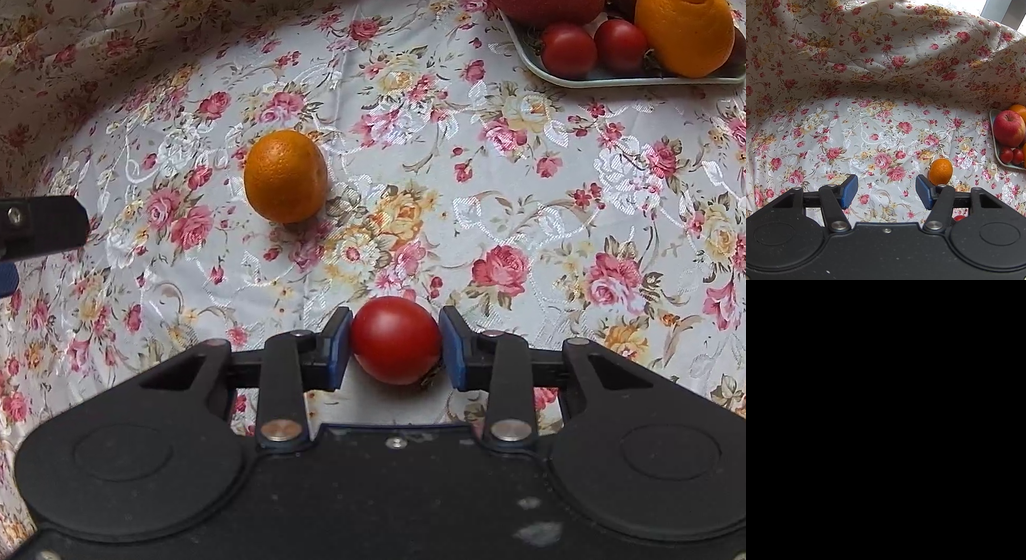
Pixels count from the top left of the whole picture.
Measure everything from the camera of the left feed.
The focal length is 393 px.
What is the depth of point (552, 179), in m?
0.18
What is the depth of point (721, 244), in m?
0.15
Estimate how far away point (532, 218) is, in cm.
17.5
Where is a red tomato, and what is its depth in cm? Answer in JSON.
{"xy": [395, 339], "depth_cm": 11.9}
